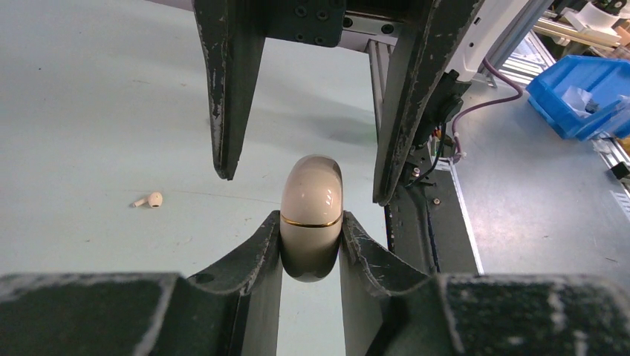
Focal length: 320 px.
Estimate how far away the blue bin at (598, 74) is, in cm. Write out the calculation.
Real size ≈ 18.0 cm
Opposite edges: (577, 55), (577, 139)
Apparent size = 139 − 55 = 84 px
Distance from the camera = focal length × real size ÷ apparent size = 320 × 18.0 ÷ 84 = 68.6 cm
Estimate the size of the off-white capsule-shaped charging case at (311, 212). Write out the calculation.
Real size ≈ 4.8 cm
Opposite edges: (311, 155), (311, 281)
Apparent size = 281 − 155 = 126 px
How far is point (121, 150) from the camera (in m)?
0.412
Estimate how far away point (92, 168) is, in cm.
38.7
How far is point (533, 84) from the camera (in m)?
0.707
